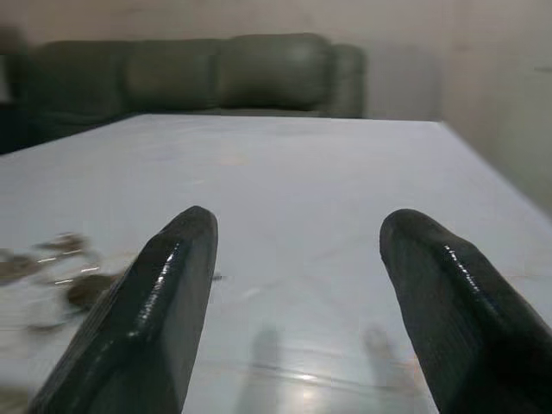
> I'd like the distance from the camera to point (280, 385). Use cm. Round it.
18 cm
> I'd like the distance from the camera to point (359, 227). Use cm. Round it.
33 cm
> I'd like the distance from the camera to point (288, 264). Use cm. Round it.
28 cm
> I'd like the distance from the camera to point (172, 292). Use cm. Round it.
6 cm
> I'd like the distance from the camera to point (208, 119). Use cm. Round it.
91 cm
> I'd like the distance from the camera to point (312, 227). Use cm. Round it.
33 cm
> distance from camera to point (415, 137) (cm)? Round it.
77 cm
